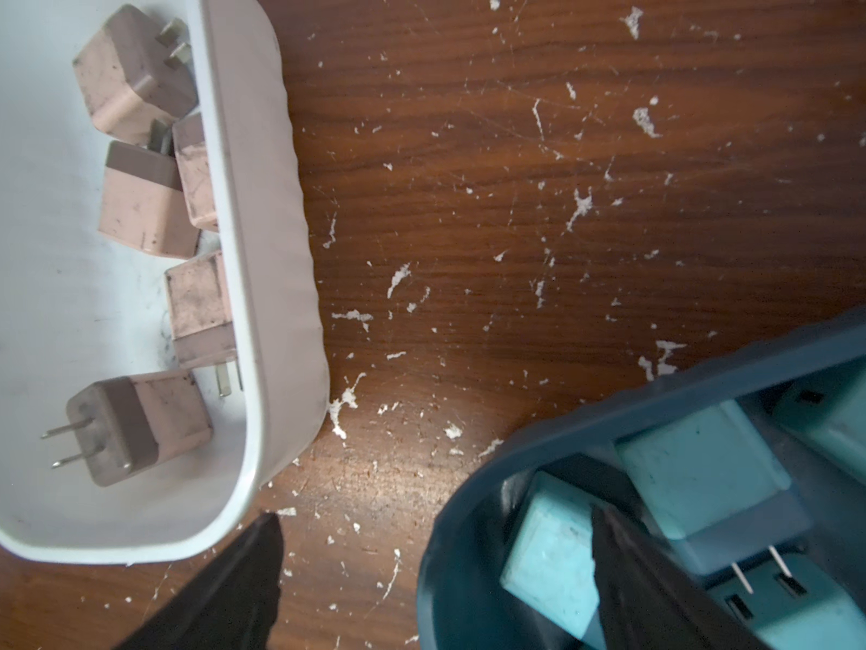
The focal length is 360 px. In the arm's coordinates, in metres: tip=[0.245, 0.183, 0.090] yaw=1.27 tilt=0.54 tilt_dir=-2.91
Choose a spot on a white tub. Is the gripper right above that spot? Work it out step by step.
White tub: pixel (45, 301)
Going straight down, the gripper lands at: (442, 521)
Gap right in the picture ≈ -0.221 m
Gap up in the picture ≈ 0.062 m
Picture right, in the arm's axes = (cos(yaw), sin(yaw)) = (cos(1.27), sin(1.27)) = (0.296, 0.955)
Picture up, in the arm's axes = (-sin(yaw), cos(yaw)) = (-0.955, 0.296)
Move = gap right · picture right + gap up · picture up = -0.221 · (0.296, 0.955) + 0.062 · (-0.955, 0.296) = (-0.125, -0.193) m
Goal = tip + move = (0.245, 0.183) + (-0.125, -0.193) = (0.120, -0.010) m
Length of the move = √((-0.125)² + (-0.193)²) = 0.230 m
Lined up (within 0.02 m)? 0.230 ≥ 0.02, so no
